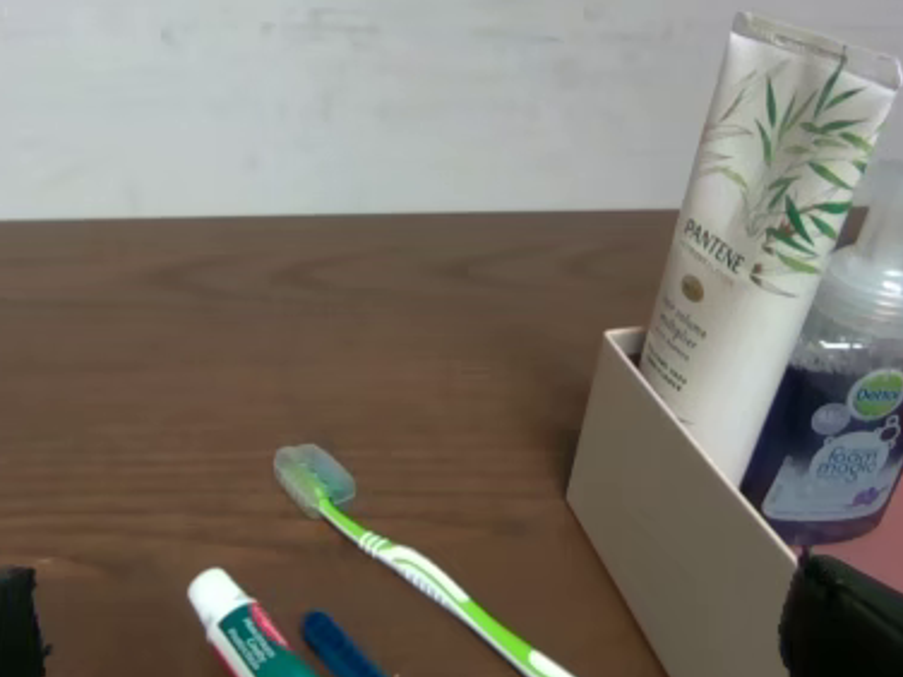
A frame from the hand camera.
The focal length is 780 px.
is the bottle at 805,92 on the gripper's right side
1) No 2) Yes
2
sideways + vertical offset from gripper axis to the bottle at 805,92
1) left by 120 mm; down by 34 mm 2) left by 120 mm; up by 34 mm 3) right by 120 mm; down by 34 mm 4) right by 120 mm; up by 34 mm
4
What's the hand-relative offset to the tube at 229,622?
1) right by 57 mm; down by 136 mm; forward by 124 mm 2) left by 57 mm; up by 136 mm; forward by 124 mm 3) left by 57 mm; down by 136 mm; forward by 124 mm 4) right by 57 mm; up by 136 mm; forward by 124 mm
3
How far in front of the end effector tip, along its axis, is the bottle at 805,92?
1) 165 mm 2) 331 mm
1
